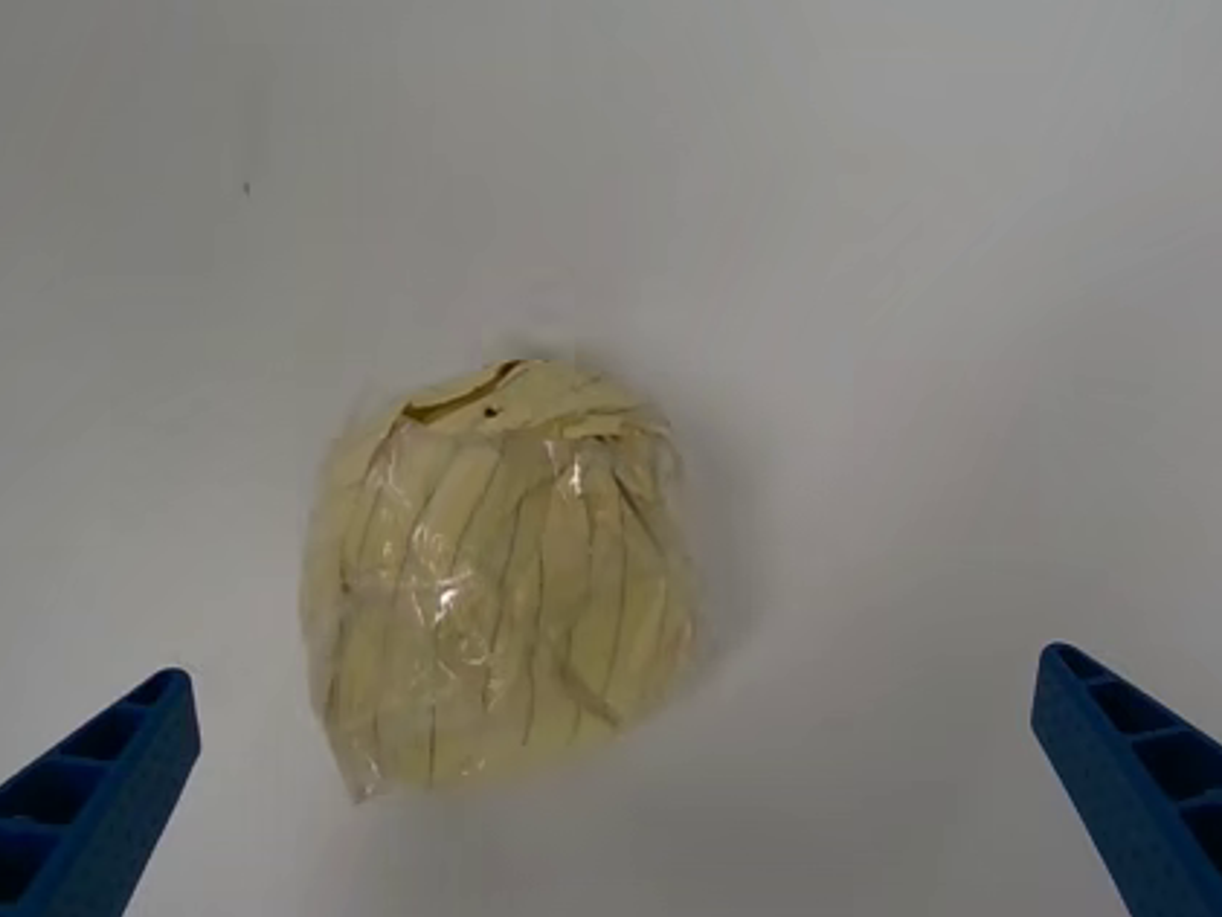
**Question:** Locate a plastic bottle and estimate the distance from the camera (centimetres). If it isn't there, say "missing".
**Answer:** missing

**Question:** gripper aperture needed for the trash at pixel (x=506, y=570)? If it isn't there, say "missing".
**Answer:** 5.8 cm

